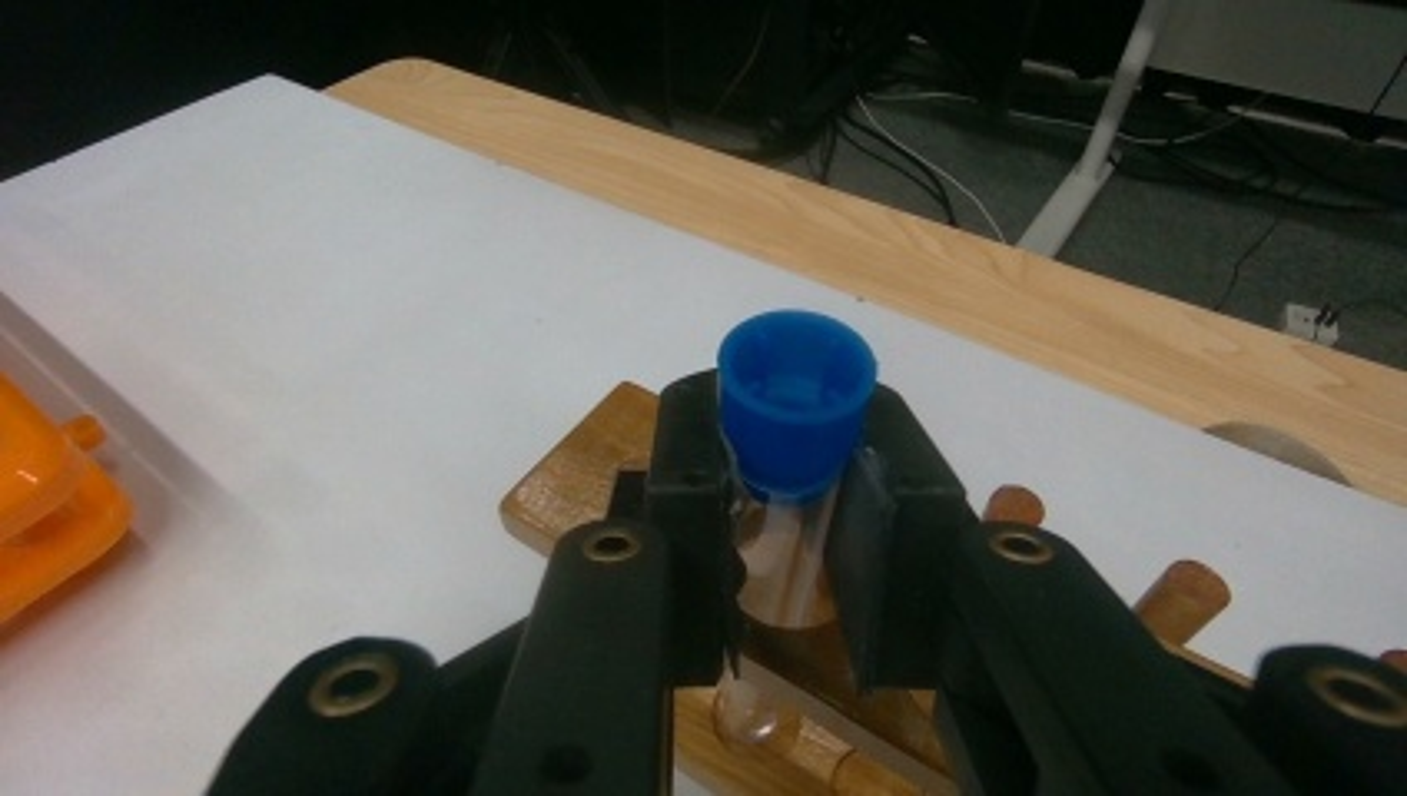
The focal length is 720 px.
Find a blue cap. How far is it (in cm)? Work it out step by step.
Location: (794, 356)
Opposite edges: (796, 313), (796, 499)
Span in the image = 499 - 313 = 186 px
Actual span: about 1.9 cm
Distance from the camera = focal length * actual span / span in the image = 720 * 1.9 / 186 = 7.4 cm
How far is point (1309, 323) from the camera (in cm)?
119.3
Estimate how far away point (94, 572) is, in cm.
20.8
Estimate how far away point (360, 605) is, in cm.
20.0
